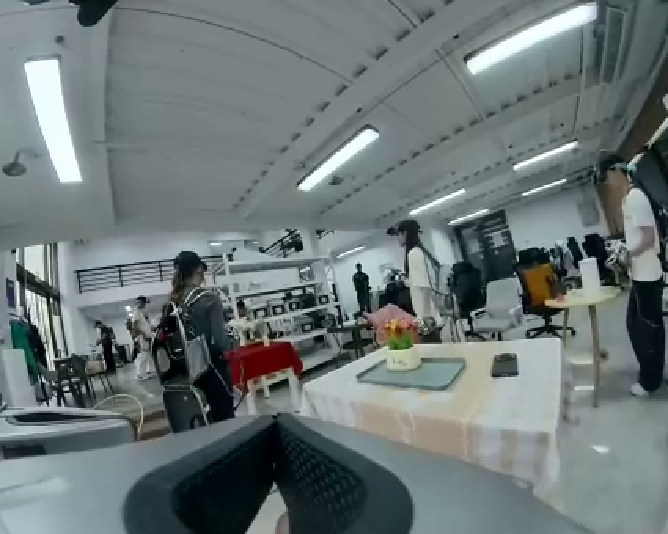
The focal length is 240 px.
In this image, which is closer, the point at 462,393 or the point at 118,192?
the point at 462,393

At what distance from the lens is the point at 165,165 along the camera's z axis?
2138 mm

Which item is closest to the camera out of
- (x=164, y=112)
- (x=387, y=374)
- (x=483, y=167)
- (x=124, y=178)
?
(x=387, y=374)

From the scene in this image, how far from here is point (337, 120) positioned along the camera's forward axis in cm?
220.1

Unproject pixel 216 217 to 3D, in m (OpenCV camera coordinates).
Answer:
(-1.914, -0.874, 3.626)

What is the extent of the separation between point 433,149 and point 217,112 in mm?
3045

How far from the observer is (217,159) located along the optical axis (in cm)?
243.5

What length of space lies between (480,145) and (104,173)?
505.1cm

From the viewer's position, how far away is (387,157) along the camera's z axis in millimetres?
3574

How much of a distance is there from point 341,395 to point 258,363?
1597mm

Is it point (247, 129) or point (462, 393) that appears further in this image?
point (247, 129)

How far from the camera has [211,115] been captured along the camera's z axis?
1.81 meters

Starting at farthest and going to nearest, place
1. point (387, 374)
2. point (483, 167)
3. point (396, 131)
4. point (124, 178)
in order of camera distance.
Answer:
point (483, 167)
point (396, 131)
point (124, 178)
point (387, 374)

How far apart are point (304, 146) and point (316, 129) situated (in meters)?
0.25

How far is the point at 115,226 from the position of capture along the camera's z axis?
2.48 m

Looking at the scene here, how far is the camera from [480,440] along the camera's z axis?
40.8 cm

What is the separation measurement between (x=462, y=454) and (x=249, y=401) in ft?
6.50

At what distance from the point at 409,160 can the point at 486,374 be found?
381.0 cm

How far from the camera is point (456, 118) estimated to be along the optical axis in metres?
2.87

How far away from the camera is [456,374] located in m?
0.68

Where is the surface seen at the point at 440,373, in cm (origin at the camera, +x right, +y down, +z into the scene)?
(36.5, 33.6, 73.2)

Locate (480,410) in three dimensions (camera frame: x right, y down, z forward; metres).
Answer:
(0.351, 0.310, 0.464)
